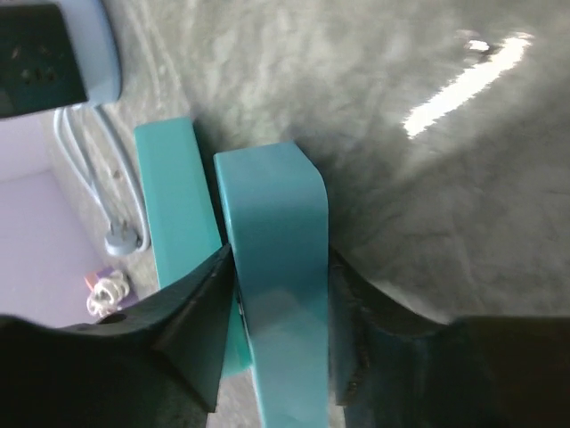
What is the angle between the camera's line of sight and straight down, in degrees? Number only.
56
